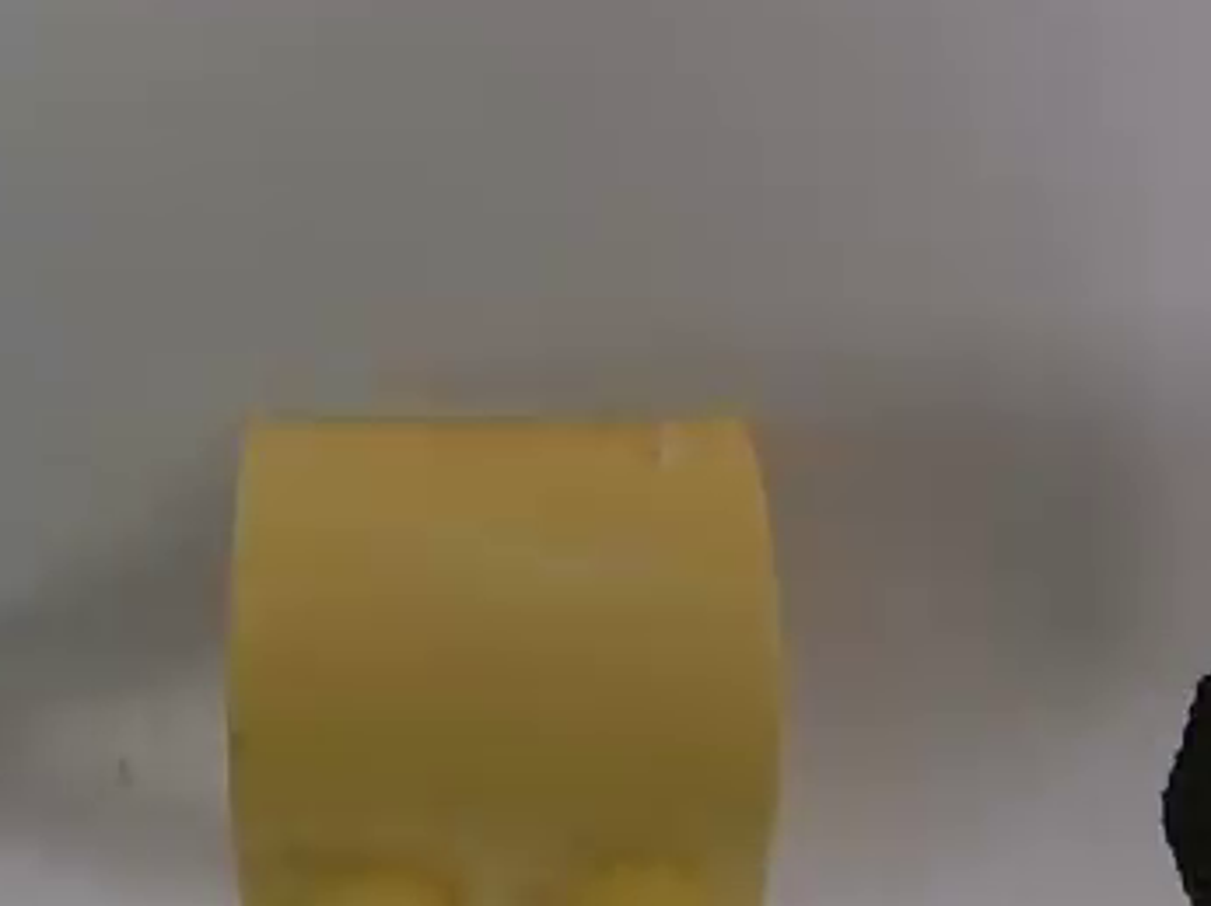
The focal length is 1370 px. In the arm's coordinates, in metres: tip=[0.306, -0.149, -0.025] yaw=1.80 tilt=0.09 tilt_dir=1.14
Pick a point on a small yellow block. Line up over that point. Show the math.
Small yellow block: pixel (502, 613)
Where the gripper would land: (520, 750)
Offset right in the picture ≈ -0.002 m
Offset up in the picture ≈ 0.020 m
Picture right, in the arm's axes = (cos(yaw), sin(yaw)) = (cos(1.80), sin(1.80)) = (-0.227, 0.974)
Picture up, in the arm's axes = (-sin(yaw), cos(yaw)) = (-0.974, -0.227)
Move = offset right · picture right + offset up · picture up = -0.002 · (-0.227, 0.974) + 0.020 · (-0.974, -0.227) = (-0.019, -0.006) m
Goal = tip + move = (0.306, -0.149) + (-0.019, -0.006) = (0.287, -0.155) m
Length of the move = √((-0.019)² + (-0.006)²) = 0.01992 m
Lined up to begin with (within 0.02 m)? 0.01992 < 0.02, so yes
